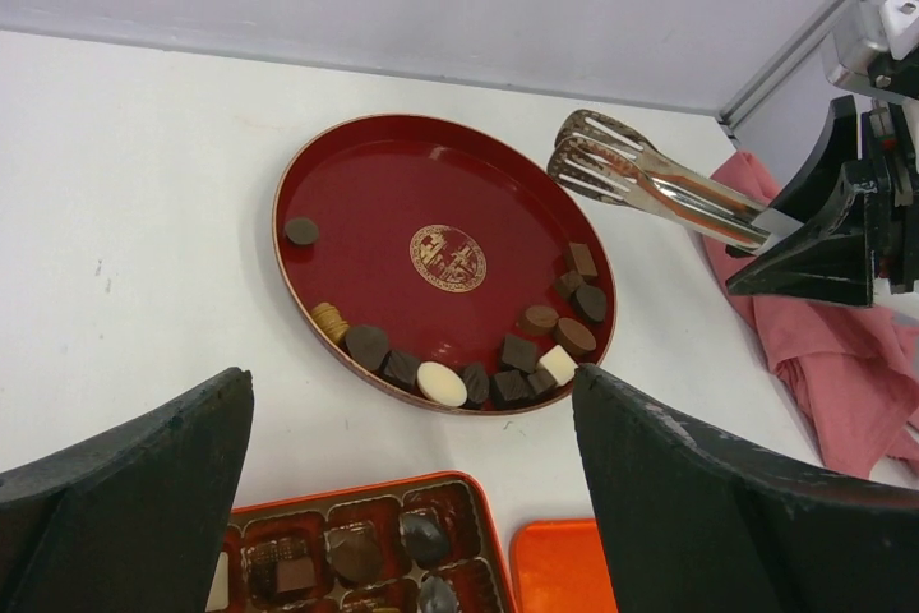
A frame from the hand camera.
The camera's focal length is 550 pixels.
> Suppose the orange lid stays put and the gripper edges left from the camera's view. Does the gap between them shrink?
no
> Which word, left or right, makes 'the orange lid is not to the ___ of the gripper' false from the camera's view?
right
